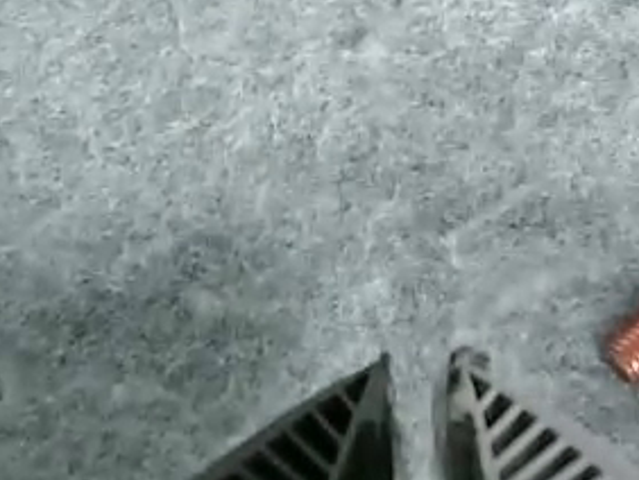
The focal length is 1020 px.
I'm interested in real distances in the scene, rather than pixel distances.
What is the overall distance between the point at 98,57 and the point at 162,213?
3.7cm

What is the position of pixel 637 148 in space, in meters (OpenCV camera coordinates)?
(0.065, -0.019, 0.202)

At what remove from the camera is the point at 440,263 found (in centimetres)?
19.6

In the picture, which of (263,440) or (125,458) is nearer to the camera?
(263,440)

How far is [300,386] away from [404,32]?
7.7 centimetres

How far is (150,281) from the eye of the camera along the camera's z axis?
19.8cm

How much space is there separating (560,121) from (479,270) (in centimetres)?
3.7

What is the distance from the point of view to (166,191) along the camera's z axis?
204 mm

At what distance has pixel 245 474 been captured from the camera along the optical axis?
0.109 metres

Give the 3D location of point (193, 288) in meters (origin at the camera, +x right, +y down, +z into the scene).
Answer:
(-0.024, 0.009, 0.197)

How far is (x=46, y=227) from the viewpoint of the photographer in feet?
0.666

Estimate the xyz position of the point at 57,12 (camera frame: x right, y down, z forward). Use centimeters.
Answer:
(-5.4, -4.7, 21.9)

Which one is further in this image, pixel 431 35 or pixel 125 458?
pixel 431 35

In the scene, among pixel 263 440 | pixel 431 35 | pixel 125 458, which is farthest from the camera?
pixel 431 35

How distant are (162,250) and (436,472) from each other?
6.7 centimetres

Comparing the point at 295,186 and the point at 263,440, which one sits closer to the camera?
the point at 263,440

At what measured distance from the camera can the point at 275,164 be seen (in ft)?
0.673

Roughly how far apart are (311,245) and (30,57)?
7.0 centimetres

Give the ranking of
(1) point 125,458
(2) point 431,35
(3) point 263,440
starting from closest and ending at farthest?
(3) point 263,440, (1) point 125,458, (2) point 431,35

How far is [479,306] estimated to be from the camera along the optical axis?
19.3 cm

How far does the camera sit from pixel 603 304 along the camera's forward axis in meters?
0.192

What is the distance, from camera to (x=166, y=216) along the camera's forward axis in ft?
0.665

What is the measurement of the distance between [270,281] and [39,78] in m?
0.064
